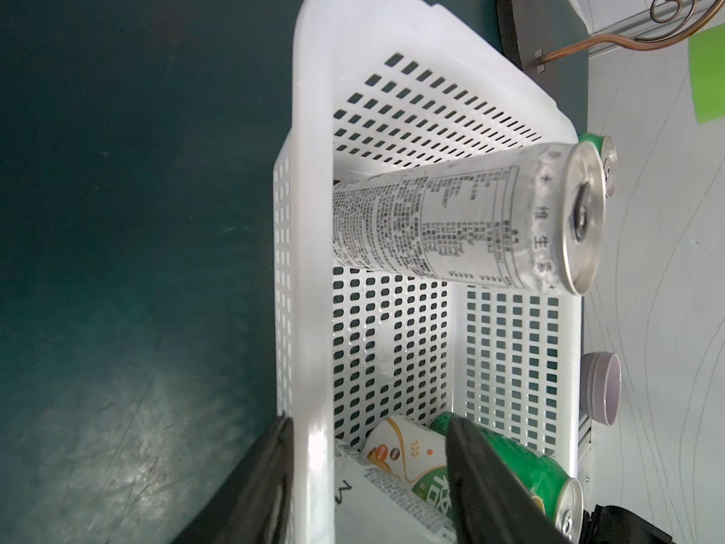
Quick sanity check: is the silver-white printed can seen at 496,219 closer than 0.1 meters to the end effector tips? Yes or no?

yes

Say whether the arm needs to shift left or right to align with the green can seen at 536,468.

right

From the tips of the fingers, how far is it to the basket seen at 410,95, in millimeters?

135 millimeters

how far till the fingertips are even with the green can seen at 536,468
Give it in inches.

2.7 inches

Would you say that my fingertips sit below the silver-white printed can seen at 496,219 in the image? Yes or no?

yes

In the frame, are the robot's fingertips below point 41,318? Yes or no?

yes

